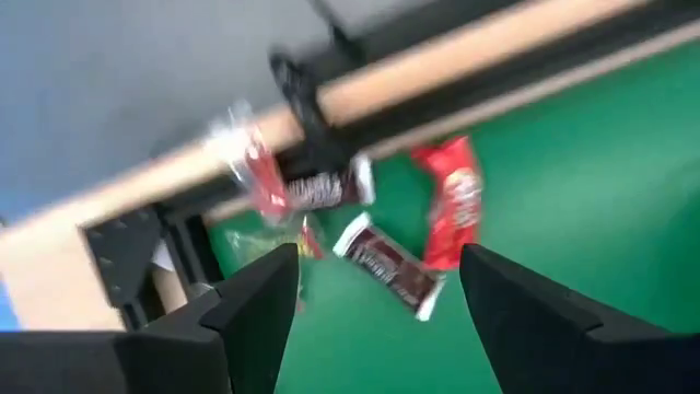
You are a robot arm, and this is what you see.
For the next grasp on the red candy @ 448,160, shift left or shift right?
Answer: right
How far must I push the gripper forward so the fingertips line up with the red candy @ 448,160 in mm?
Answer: ~107 millimeters
